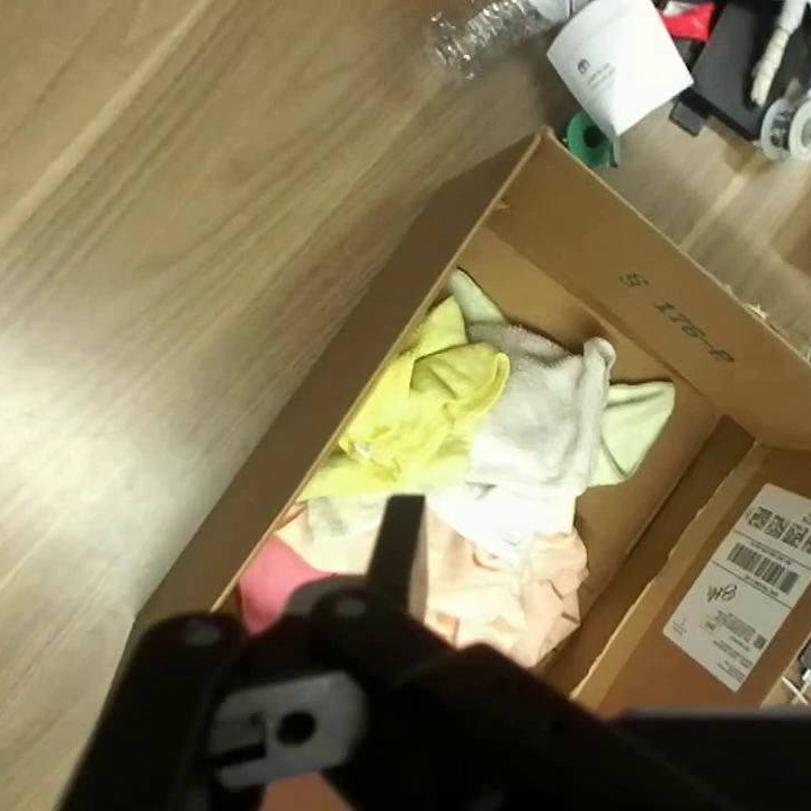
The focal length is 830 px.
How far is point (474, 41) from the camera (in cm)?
68.8
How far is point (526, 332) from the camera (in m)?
0.723
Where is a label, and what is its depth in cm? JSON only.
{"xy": [769, 555], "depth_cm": 63.5}
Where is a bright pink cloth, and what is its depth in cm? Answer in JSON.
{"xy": [279, 570], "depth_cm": 70.3}
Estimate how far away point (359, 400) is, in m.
0.473
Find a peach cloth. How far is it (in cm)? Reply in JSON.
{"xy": [499, 604], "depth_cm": 72.1}
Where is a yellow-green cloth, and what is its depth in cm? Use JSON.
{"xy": [434, 392], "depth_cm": 65.7}
